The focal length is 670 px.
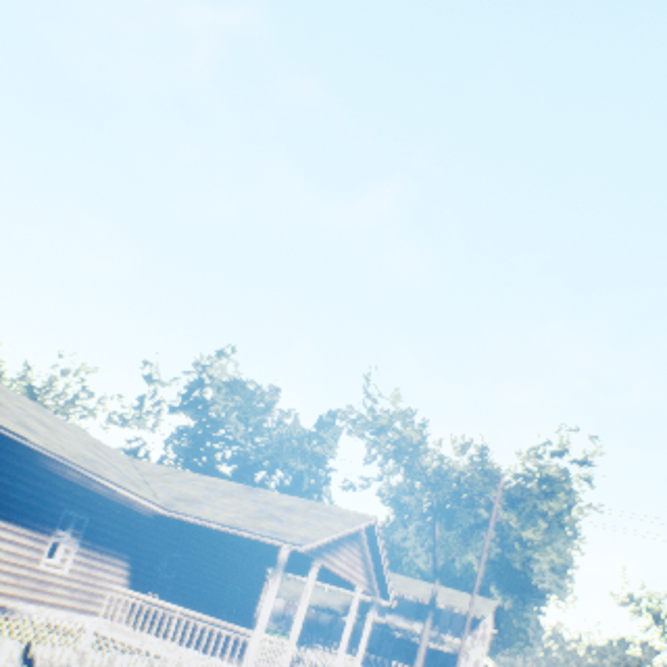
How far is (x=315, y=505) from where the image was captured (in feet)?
73.6

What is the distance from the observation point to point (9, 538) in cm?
1493

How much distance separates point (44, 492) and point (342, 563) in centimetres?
992

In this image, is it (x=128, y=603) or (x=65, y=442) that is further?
(x=128, y=603)

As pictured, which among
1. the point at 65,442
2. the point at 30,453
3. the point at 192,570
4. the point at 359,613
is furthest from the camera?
the point at 359,613

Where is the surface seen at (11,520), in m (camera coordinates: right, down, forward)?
(-7.53, 4.44, 14.96)

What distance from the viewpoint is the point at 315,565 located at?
1926 centimetres

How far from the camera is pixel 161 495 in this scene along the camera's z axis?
2005 centimetres

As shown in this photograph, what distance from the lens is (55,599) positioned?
53.6ft

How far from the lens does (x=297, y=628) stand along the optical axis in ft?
60.6

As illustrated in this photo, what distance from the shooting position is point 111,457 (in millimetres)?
21640

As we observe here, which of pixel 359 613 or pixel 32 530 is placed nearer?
pixel 32 530

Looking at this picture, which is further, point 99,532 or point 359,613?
point 359,613

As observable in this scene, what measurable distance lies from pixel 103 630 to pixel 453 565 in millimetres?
59362

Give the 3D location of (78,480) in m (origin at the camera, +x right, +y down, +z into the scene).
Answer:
(-6.65, 3.93, 16.84)

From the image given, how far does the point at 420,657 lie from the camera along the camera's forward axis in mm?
41597

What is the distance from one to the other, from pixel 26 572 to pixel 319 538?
7447 millimetres

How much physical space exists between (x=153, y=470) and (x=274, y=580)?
9261mm

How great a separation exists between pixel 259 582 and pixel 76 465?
14.2m

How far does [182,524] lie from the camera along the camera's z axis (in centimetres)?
2121

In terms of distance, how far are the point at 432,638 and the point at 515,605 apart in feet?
65.1

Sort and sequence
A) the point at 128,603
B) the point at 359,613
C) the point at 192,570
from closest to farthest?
the point at 128,603, the point at 192,570, the point at 359,613

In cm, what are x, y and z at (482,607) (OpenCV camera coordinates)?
(1364, 2542, 5808)
